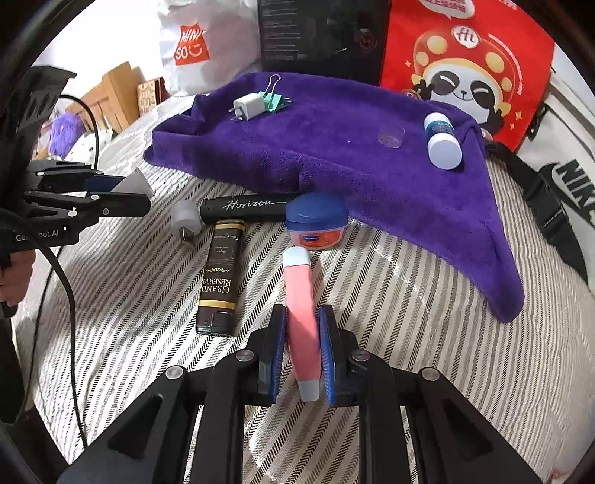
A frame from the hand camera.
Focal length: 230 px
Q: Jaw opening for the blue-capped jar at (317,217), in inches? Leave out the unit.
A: 1.3
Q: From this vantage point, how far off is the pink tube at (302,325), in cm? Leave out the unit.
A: 10.9
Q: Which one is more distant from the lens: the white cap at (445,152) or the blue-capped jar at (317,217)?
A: white cap
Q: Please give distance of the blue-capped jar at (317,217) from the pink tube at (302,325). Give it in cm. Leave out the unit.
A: 5.6
